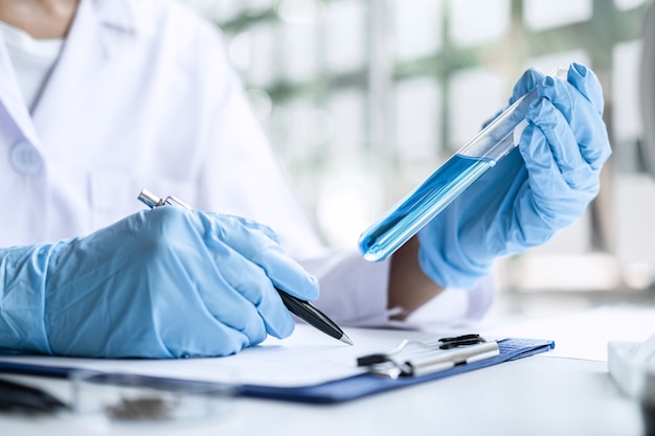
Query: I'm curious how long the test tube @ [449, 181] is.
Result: Around 15.1 centimetres
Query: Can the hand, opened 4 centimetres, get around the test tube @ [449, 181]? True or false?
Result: True
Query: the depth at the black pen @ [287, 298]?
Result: Around 60.0 centimetres
